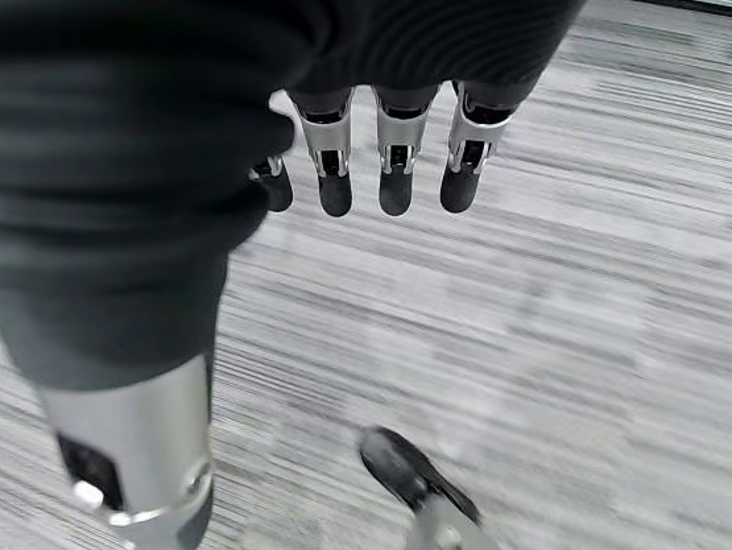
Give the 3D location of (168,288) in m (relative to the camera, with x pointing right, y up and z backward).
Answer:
(-0.025, -0.002, -0.053)

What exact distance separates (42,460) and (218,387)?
0.307 m

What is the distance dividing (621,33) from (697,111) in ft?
0.534

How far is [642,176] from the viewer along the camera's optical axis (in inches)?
23.88

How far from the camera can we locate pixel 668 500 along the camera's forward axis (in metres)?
0.516

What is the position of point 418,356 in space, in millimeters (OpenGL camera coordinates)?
(75, -118, -594)

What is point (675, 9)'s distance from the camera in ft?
2.140

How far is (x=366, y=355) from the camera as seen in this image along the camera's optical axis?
0.604 meters

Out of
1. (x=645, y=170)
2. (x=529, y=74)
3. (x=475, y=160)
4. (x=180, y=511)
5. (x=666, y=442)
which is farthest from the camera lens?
(x=645, y=170)

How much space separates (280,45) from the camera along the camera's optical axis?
0.055 m

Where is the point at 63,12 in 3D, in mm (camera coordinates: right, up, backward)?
(-27, 23, -38)

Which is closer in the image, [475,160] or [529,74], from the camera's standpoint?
[529,74]

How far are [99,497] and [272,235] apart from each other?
61.6 cm

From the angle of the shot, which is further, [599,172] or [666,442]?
[599,172]

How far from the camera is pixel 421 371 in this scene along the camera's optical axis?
1.932 feet

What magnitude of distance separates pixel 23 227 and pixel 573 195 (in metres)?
0.669

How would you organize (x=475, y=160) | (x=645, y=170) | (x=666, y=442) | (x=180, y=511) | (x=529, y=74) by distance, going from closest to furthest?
(x=180, y=511) < (x=529, y=74) < (x=475, y=160) < (x=666, y=442) < (x=645, y=170)

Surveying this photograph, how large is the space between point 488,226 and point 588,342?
210 millimetres

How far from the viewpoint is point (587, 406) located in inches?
21.70

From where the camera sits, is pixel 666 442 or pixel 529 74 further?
pixel 666 442

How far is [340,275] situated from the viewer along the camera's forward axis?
63.5 cm

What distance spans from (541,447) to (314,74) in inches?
23.12

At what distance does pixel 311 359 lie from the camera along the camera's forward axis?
613mm
